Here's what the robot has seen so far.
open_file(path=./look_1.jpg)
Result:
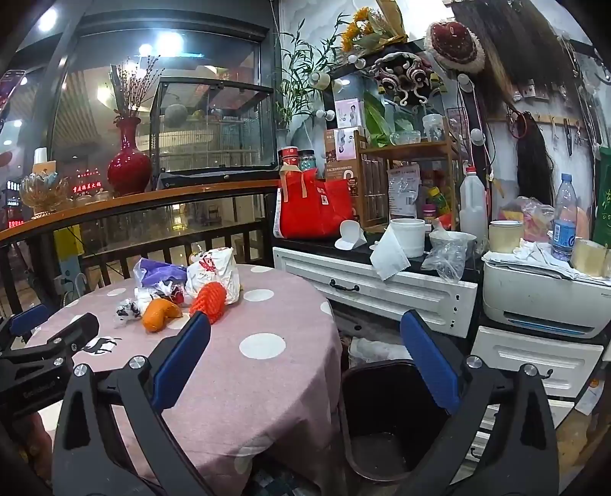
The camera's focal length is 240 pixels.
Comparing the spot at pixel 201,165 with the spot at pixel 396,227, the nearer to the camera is the spot at pixel 396,227.
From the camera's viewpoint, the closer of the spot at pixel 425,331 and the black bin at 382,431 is the spot at pixel 425,331.
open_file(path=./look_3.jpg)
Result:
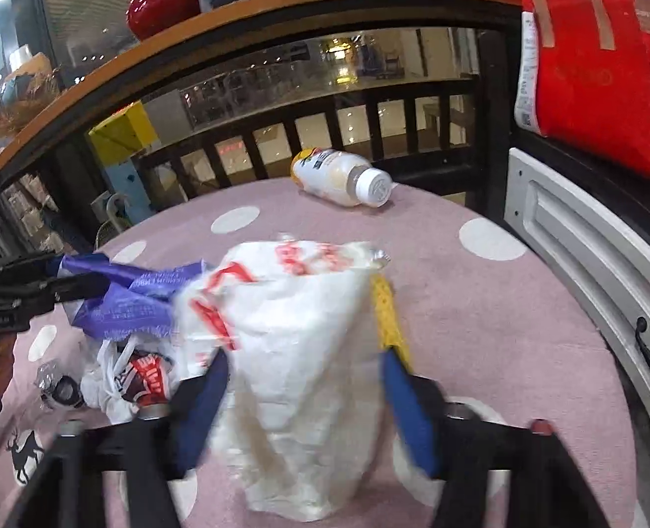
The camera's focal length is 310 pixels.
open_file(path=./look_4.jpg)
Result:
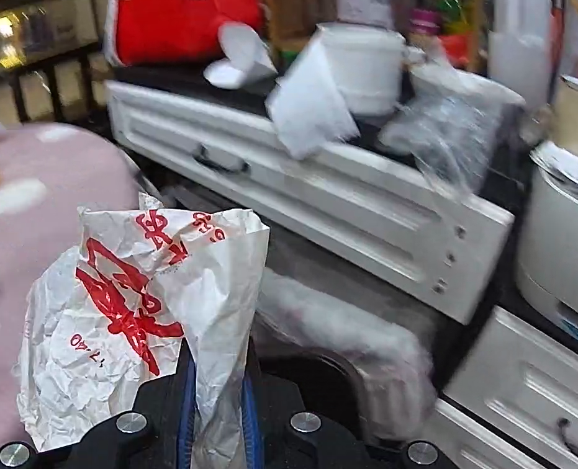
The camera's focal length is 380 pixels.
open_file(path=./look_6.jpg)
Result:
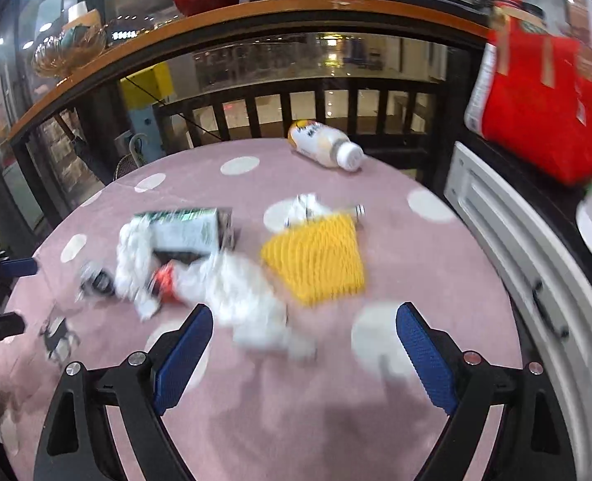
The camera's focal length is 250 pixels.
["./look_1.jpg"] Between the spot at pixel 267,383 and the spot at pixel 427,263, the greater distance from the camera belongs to the spot at pixel 427,263.
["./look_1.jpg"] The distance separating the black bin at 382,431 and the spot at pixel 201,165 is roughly 1.286 metres.
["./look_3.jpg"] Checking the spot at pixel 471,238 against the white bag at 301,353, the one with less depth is the white bag at 301,353.
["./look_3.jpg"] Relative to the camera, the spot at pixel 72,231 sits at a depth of 0.761 metres.
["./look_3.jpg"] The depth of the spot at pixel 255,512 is 0.124 metres.
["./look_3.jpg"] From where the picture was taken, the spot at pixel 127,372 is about 0.164 metres away.
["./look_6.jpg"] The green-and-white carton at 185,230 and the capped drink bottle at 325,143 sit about 0.236 metres from each other.
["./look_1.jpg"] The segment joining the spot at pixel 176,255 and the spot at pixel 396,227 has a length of 1.253 metres.
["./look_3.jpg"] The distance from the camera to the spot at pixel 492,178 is 1.006 metres.
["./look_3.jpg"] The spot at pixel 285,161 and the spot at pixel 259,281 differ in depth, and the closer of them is the spot at pixel 259,281.
